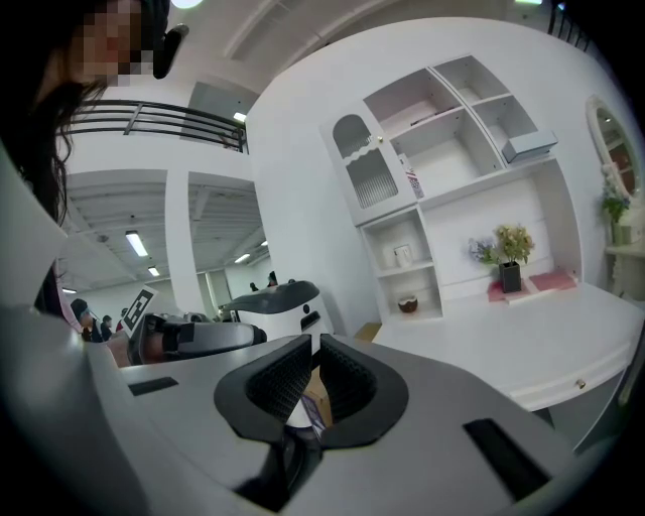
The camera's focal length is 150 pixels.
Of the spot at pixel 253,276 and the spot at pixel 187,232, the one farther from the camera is the spot at pixel 253,276.
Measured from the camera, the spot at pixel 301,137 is 1.1 metres away.
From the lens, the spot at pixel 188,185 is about 1.3 metres away.
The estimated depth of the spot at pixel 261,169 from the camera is 1.6 metres.
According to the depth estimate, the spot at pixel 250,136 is 1.7 metres from the camera.
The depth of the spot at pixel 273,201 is 1.5 metres.
